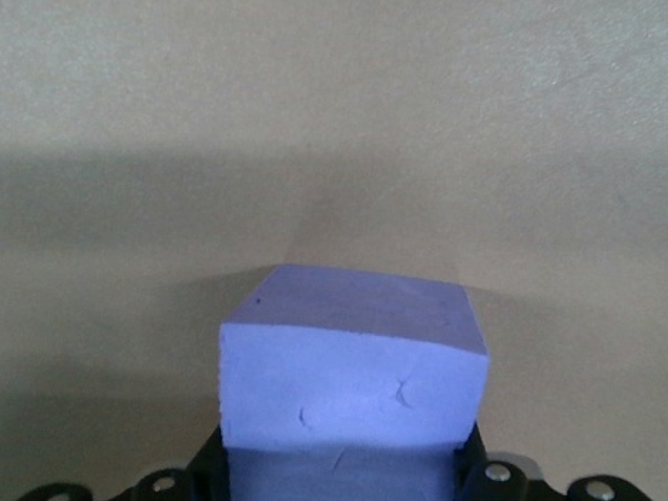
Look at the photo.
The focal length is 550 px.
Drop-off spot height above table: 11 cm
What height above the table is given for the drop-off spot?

The drop-off spot is given as 11 cm above the table.

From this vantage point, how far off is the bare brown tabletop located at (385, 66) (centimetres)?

16.4

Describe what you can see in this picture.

A bluish-purple block with a few small nicks in its front face sits at the bottom of the view, between black gripper parts with metal screws. Behind it is a plain beige-brown surface with soft shadows across it. Nothing else is in view.

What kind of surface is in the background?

It is a plain, bare, brownish-beige surface.

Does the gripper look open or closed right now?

The gripper's jaws are apart, with one on each side of the block.

